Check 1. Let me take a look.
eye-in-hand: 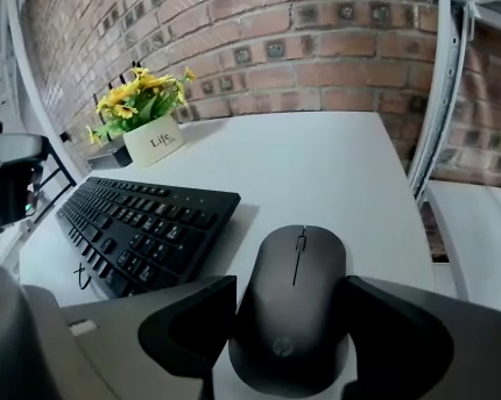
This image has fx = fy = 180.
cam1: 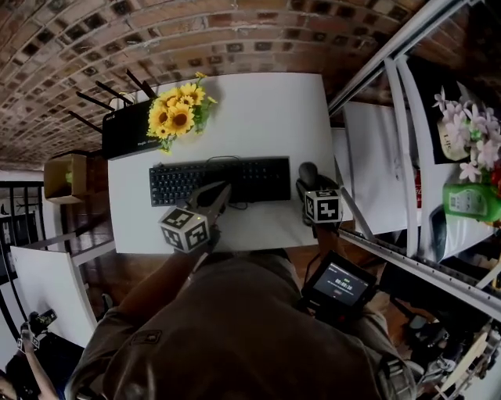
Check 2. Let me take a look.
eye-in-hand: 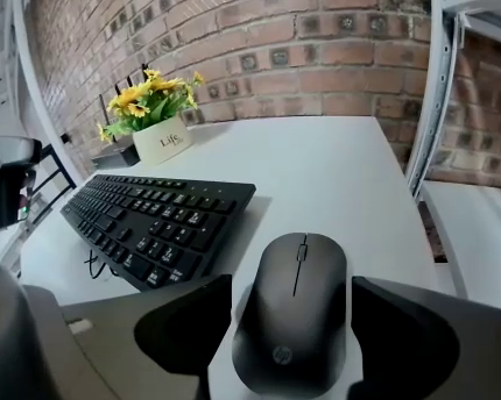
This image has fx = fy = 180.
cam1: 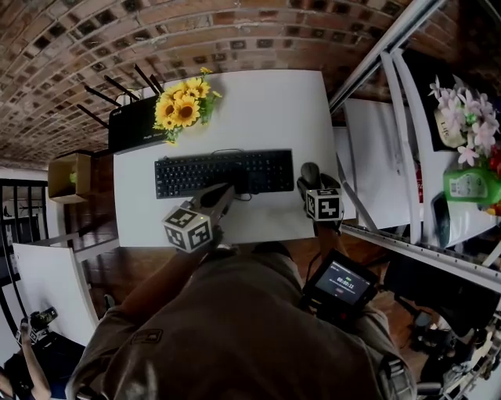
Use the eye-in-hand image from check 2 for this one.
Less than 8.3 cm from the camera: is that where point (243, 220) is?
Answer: no
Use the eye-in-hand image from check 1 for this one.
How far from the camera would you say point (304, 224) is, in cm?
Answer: 15.2 cm
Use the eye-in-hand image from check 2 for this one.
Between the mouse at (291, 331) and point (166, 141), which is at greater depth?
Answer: point (166, 141)
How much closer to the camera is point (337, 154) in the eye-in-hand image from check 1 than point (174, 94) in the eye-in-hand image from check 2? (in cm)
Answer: 11.3 cm
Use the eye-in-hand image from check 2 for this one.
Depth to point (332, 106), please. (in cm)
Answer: 35.1 cm
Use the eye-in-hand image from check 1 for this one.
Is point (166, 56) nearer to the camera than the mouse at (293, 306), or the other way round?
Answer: the mouse at (293, 306)
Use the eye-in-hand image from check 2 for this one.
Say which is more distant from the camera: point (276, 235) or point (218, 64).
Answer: point (218, 64)
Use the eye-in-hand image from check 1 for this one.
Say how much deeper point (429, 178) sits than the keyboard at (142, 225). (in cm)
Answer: 13.3 cm
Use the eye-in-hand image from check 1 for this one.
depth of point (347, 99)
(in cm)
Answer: 30.7 cm
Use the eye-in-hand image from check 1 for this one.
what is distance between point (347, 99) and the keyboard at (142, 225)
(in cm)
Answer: 42.0 cm
